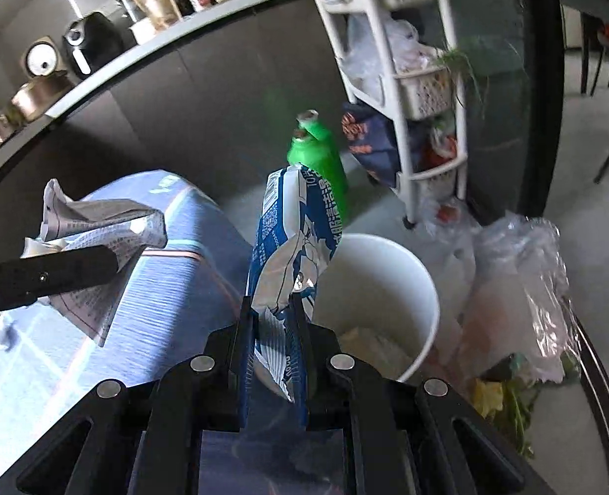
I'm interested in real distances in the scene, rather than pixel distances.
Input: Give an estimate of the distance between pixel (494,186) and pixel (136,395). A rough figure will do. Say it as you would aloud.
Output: Thirty-five inches
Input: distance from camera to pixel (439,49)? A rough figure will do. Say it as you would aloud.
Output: Twenty-five inches
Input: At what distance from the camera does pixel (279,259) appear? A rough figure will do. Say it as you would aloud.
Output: Five inches
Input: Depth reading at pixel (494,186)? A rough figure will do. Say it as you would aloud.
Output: Twenty-eight inches
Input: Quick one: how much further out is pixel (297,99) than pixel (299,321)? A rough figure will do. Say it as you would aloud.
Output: Thirty-eight inches
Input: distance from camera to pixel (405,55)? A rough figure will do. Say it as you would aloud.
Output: Twenty-six inches
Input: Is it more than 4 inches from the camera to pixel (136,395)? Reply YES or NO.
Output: NO
